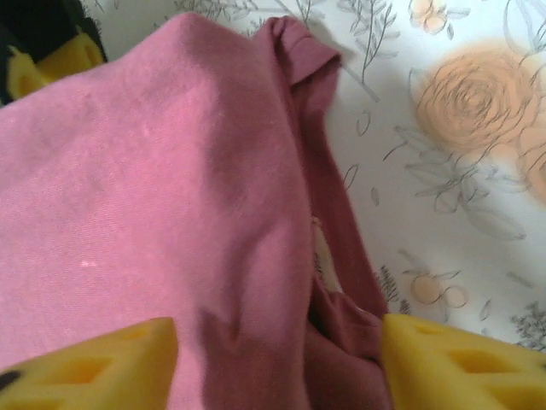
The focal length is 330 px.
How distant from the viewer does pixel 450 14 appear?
13.6 centimetres

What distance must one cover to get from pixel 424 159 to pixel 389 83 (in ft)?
0.119

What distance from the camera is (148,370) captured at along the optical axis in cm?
7.4

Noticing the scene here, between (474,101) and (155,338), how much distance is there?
0.463 ft

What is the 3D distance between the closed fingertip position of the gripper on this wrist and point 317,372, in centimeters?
5.1

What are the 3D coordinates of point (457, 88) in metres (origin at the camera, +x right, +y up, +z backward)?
(0.074, 0.047, -0.134)

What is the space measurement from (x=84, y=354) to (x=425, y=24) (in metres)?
0.165

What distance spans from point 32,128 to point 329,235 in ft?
0.391

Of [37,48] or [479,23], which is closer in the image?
[479,23]

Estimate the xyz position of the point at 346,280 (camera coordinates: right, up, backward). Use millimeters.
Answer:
(30, -32, -142)

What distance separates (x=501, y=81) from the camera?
0.424 feet

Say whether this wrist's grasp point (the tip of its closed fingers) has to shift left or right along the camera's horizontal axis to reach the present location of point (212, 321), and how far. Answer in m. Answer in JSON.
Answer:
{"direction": "left", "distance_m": 0.024}

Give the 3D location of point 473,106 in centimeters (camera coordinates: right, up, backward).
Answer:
(7.9, 3.9, -13.2)

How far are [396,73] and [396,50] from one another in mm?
10

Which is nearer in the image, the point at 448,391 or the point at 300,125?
the point at 448,391

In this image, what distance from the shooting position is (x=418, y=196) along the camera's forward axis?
137 millimetres

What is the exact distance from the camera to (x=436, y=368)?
64 mm

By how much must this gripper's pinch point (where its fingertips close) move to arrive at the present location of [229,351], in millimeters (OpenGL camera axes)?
(-18, -17, -25)

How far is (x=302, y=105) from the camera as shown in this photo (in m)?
0.154

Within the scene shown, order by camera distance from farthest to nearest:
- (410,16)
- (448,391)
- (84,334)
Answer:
(410,16) → (84,334) → (448,391)

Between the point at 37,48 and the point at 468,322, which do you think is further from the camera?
the point at 37,48

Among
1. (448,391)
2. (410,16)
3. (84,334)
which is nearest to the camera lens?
(448,391)

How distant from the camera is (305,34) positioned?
154mm

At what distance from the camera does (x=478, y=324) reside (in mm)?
128

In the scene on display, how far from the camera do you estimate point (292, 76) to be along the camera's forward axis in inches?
6.10

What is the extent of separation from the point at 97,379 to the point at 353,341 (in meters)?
0.102

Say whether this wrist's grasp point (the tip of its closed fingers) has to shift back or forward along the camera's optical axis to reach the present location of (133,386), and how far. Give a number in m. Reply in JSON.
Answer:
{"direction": "back", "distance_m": 0.027}
